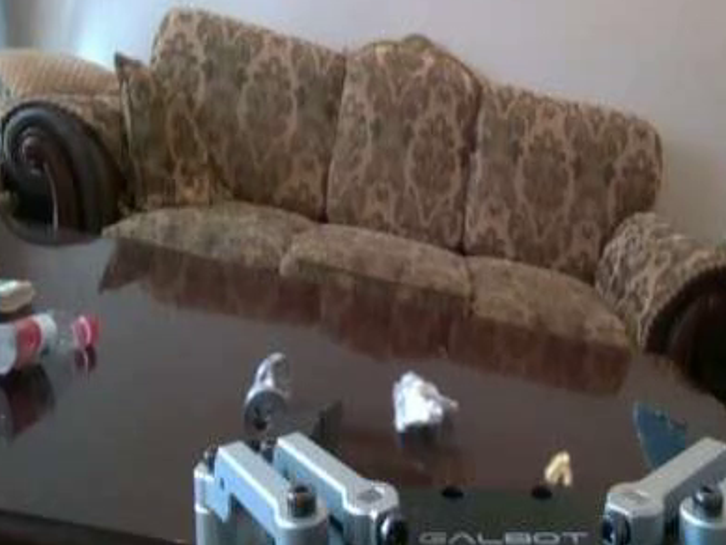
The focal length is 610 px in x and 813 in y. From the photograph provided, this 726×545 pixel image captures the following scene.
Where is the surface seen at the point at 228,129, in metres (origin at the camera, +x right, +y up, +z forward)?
(-0.508, 0.417, 2.420)

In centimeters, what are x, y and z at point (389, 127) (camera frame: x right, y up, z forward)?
(10.8, 42.6, 236.7)

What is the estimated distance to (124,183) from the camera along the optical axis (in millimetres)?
2002

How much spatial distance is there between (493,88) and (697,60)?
952mm

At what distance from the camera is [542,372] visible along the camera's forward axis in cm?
117.6

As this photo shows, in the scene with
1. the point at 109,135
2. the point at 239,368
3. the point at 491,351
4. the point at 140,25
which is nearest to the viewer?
the point at 239,368

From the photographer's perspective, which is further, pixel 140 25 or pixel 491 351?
pixel 140 25

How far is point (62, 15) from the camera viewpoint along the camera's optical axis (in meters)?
2.800

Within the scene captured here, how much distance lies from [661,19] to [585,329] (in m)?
1.344

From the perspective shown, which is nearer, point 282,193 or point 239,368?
point 239,368

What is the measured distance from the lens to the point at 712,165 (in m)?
2.500

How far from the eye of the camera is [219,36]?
95.95 inches

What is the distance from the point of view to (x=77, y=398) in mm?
854

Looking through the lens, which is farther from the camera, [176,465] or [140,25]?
[140,25]

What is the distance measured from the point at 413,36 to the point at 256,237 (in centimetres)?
108.6

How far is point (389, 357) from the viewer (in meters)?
1.135

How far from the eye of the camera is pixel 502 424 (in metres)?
0.952

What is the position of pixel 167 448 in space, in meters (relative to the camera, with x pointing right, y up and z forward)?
(-0.229, -0.156, 0.777)

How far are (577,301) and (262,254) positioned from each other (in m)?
0.998

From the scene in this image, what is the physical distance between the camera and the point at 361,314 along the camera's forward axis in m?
1.324

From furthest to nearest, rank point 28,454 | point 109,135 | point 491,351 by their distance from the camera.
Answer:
point 109,135 > point 491,351 > point 28,454

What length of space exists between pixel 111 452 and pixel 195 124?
5.456 feet

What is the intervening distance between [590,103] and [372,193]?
1.027 metres
